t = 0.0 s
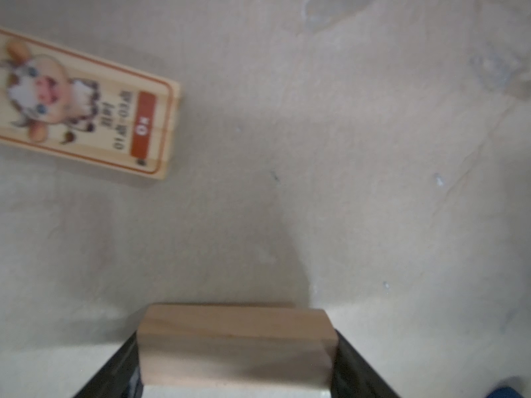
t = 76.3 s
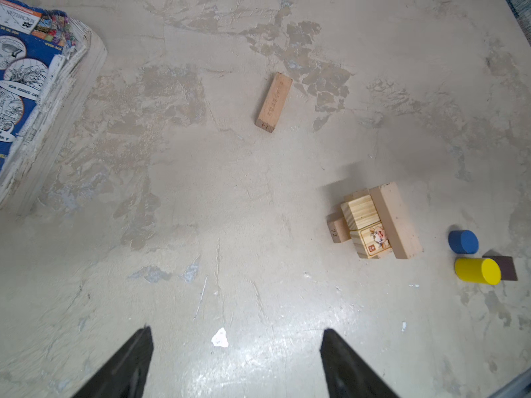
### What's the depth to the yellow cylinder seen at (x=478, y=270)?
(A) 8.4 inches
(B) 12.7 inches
(B) 12.7 inches

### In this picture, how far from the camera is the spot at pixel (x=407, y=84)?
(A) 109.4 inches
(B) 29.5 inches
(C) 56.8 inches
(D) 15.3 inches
(D) 15.3 inches

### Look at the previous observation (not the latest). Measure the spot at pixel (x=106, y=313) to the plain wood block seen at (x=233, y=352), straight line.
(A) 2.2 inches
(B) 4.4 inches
(A) 2.2 inches

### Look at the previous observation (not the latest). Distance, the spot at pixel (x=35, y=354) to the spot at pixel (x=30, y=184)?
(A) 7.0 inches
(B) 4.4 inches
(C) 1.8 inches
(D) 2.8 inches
(D) 2.8 inches

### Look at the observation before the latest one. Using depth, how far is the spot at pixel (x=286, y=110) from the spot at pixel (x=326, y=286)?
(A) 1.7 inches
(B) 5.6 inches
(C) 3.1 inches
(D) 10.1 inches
(C) 3.1 inches

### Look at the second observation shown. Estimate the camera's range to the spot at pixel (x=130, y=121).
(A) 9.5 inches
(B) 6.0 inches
(A) 9.5 inches

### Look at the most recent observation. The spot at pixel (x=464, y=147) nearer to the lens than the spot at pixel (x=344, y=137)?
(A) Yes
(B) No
(B) No

